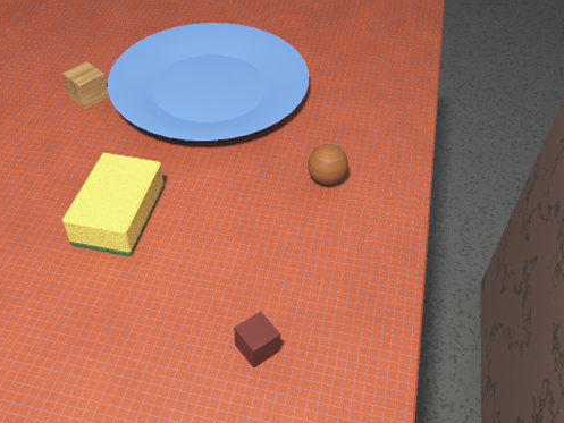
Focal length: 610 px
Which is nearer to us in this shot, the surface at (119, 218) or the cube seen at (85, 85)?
the surface at (119, 218)
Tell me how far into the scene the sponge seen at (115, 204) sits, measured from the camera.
approximately 57.7 centimetres
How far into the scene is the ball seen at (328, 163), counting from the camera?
approximately 62.7 centimetres
